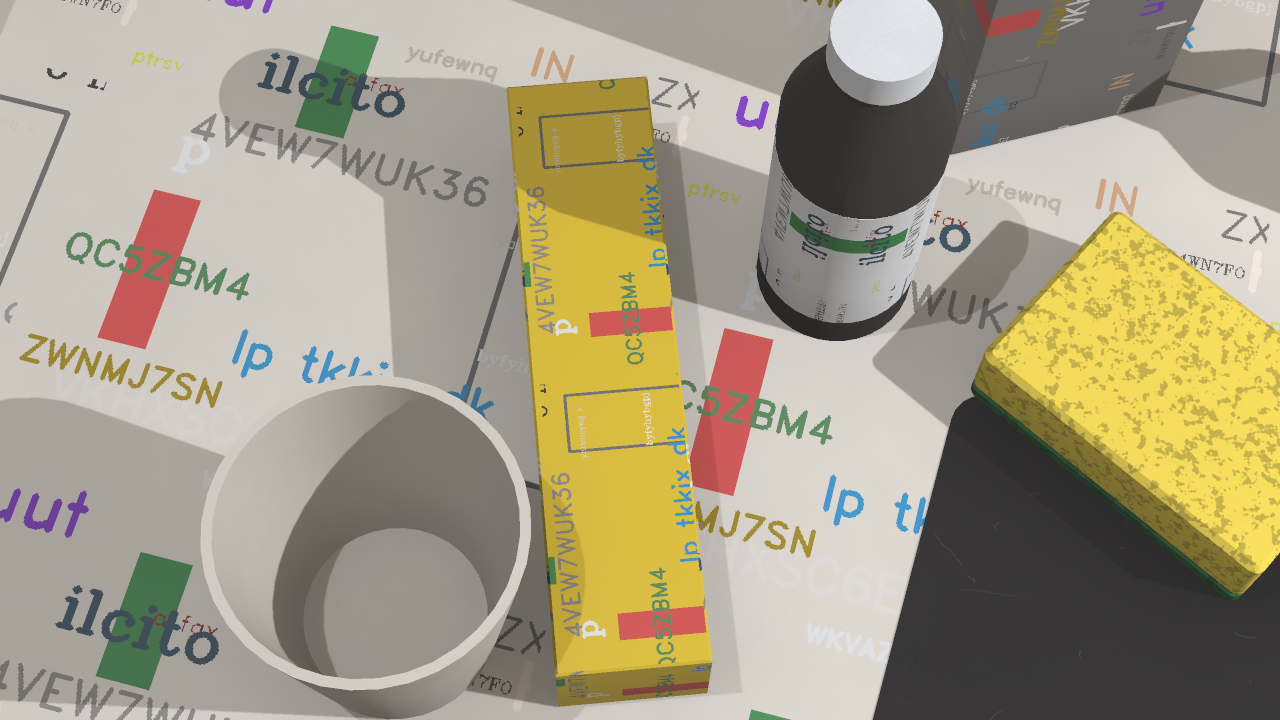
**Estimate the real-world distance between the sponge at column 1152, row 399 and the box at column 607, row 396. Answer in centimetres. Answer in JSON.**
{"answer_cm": 16.7}

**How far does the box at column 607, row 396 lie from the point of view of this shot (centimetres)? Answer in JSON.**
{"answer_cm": 66.6}

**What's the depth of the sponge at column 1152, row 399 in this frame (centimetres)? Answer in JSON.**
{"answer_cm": 67.4}

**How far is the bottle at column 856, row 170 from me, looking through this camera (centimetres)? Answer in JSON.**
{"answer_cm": 61.2}

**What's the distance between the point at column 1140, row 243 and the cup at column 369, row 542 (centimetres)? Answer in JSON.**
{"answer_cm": 25.9}

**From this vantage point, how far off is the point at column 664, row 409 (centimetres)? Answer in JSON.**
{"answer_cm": 66.4}

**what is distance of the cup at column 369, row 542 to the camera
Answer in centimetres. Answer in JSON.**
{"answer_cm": 68.3}

